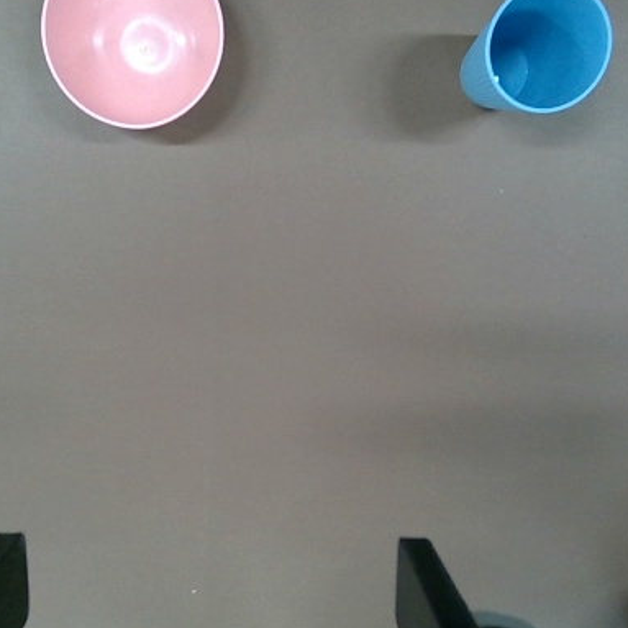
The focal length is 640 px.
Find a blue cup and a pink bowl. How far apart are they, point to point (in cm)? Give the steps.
Blue cup: pixel (538, 59), depth ≈ 49.3 cm
Pink bowl: pixel (133, 15), depth ≈ 49.7 cm
Difference in the image plane ≈ 32.0 cm
Depth difference = 49.7 - 49.3 = 0.4 cm
Straight-line distance = sqrt(difference in the image plane^2 + depth difference^2) = sqrt(32.0^2 + 0.4^2) = 32.0 cm
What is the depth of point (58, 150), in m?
0.535
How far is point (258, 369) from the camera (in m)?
0.573
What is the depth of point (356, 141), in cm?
52.8
